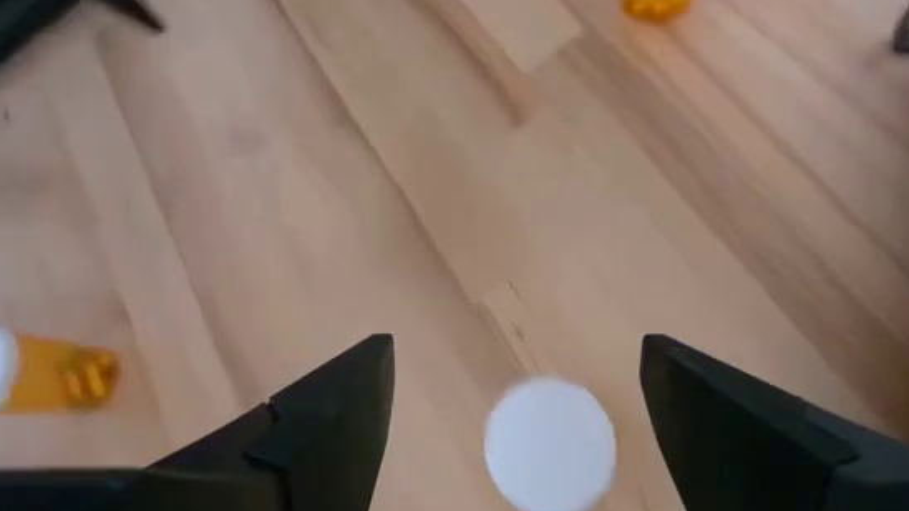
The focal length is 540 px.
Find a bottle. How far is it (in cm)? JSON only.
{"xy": [19, 374], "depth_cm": 26.4}
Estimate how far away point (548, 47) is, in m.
0.300
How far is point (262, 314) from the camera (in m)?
0.302
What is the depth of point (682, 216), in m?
0.255
